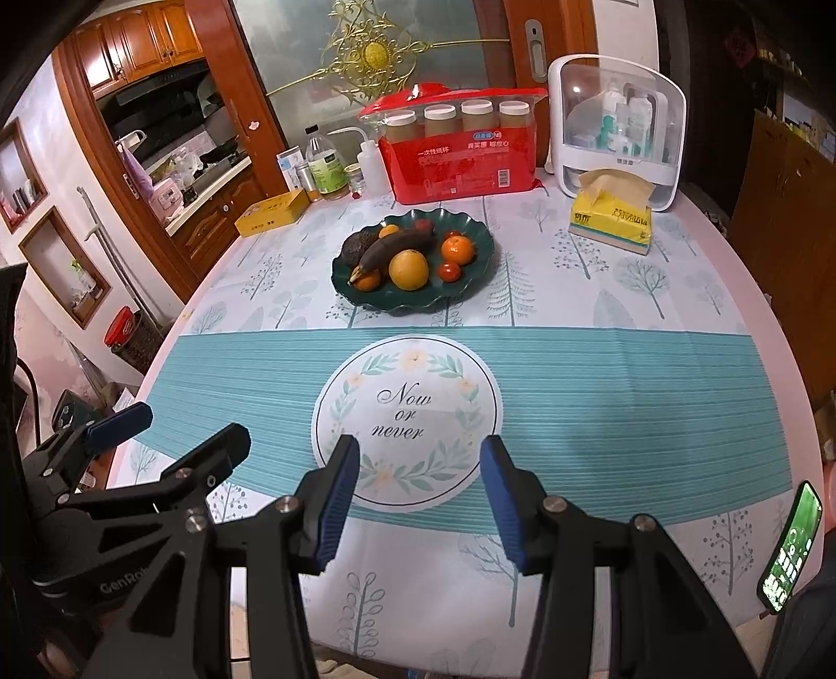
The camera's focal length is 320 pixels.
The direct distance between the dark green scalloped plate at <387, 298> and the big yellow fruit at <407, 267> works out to 0.052 m.
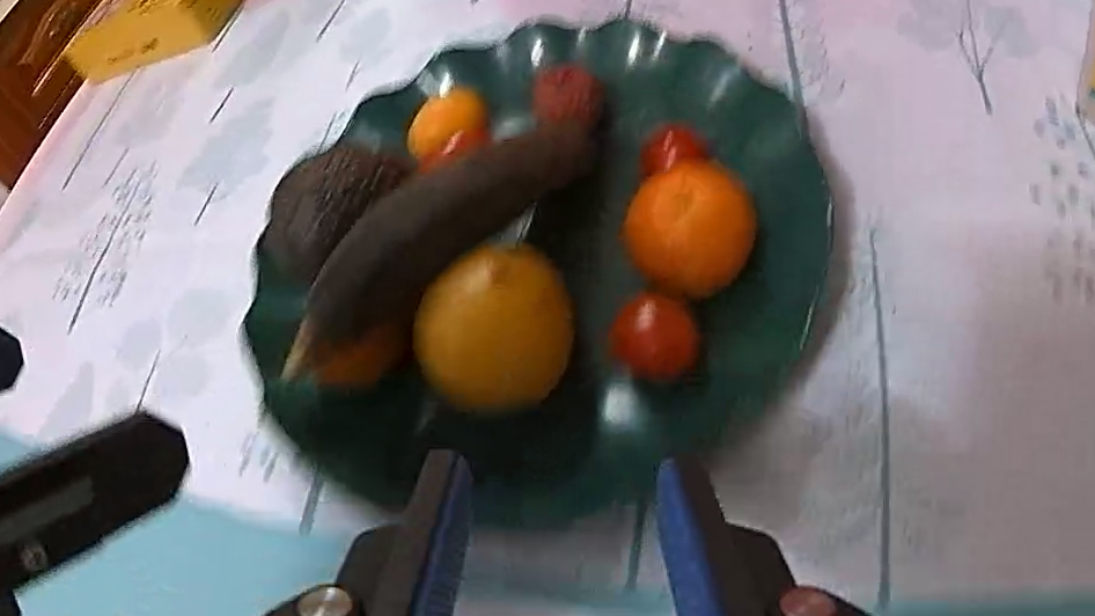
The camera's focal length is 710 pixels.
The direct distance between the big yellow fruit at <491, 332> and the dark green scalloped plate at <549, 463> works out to 0.048 m.
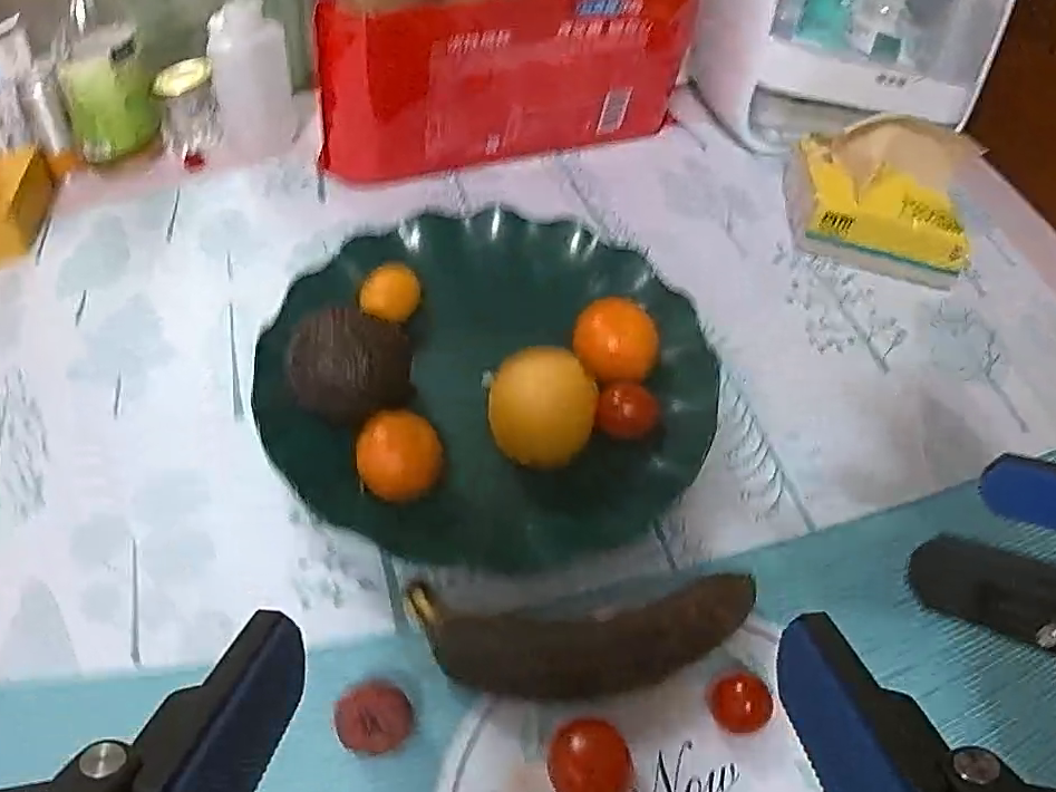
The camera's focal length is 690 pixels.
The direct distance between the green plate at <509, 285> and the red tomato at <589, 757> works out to 0.271 m.
